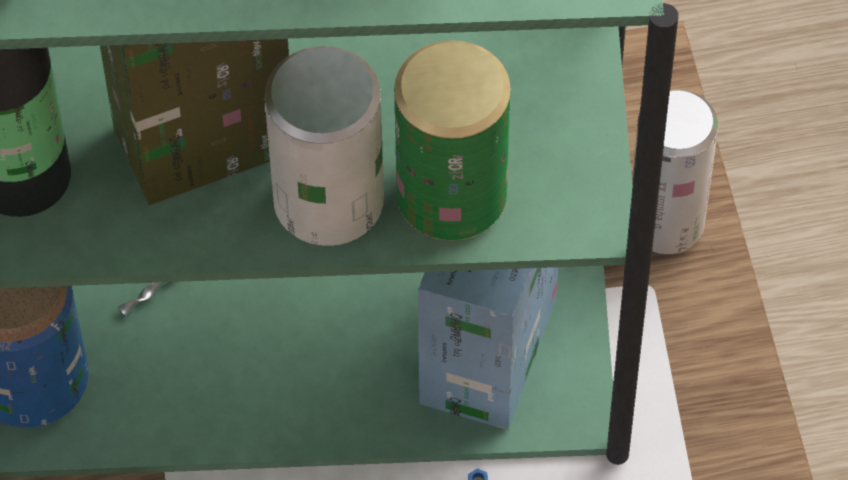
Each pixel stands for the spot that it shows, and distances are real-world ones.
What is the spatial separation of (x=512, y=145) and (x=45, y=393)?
36.9 cm

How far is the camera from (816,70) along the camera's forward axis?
10.532ft

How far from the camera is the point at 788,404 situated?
2113 millimetres

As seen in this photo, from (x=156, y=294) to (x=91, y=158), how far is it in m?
0.256

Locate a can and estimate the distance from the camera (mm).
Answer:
[452,139], 1777 mm

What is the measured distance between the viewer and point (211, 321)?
2137 millimetres

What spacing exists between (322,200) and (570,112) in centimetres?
18.6

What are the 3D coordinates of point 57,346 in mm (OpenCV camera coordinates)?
(-235, 68, 2021)

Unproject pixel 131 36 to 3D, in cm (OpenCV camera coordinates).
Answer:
(-15.3, -10.7, 165.3)

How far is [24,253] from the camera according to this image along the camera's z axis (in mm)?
1875

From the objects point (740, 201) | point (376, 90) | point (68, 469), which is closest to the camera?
point (376, 90)

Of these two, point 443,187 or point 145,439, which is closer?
point 443,187

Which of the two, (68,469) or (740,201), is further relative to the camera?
(740,201)

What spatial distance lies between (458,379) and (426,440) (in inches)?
2.30

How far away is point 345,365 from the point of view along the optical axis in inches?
83.44

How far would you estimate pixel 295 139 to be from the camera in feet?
5.829

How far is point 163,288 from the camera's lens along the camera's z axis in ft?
7.056

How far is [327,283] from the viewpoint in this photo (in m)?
2.152
